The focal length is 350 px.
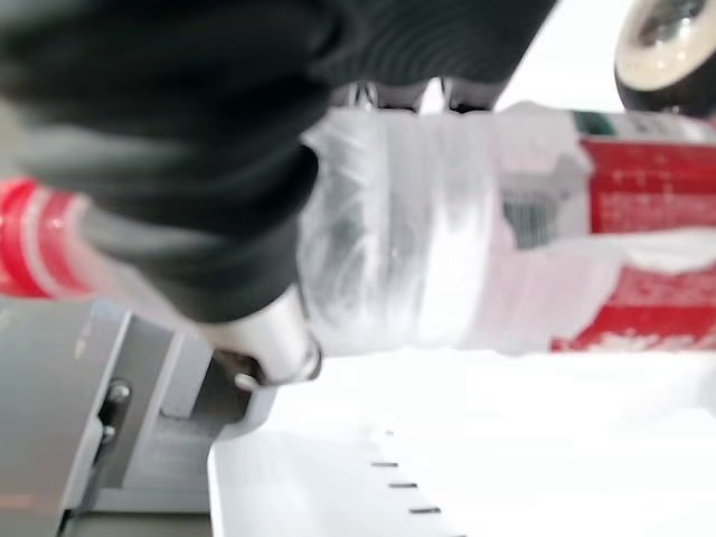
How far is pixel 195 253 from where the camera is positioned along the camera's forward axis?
0.064 metres

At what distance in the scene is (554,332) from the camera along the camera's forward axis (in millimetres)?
94

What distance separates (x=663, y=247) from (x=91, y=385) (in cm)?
34.8

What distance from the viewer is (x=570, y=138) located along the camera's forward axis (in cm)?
9.7

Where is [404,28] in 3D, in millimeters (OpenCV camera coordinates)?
(13, -52, 71)

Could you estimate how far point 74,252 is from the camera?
91 millimetres

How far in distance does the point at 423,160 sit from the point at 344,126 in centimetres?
2.4

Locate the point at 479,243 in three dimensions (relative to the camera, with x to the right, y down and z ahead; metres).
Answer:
(0.037, -0.011, 0.094)

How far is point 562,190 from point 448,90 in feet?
0.133

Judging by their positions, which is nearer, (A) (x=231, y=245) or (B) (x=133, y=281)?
(A) (x=231, y=245)

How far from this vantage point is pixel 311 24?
53 millimetres

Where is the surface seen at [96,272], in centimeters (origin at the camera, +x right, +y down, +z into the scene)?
(-6.4, -0.4, 9.2)

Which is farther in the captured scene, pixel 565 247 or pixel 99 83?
pixel 565 247

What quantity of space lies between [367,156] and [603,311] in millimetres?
76

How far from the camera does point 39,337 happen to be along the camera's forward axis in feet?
0.855

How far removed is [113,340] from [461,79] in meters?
0.303

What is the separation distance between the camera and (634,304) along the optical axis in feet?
0.321

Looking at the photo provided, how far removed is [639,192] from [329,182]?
0.263 feet

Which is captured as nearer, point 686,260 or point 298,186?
point 298,186

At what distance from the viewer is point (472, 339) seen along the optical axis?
0.100 m

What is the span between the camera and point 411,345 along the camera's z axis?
101 millimetres
